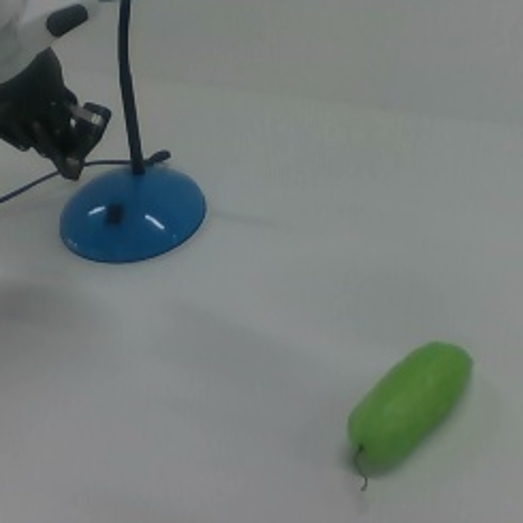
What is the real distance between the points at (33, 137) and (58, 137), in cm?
2.1
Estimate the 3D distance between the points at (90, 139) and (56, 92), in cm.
5.3
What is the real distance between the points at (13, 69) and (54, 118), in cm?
8.8
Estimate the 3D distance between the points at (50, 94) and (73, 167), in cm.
12.0
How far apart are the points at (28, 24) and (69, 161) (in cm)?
19.1
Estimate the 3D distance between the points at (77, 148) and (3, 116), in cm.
8.4
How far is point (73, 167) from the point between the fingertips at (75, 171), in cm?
2.2
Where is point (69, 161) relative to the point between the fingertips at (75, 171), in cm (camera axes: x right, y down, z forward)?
-0.2, -1.0, -3.0
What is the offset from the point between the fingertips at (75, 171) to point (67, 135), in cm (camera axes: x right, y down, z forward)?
-0.2, -3.1, -4.1
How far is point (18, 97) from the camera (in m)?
0.98
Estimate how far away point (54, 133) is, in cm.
104.7
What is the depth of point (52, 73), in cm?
99.3
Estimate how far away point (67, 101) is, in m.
1.02
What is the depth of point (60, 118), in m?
1.02
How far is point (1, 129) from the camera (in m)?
1.07
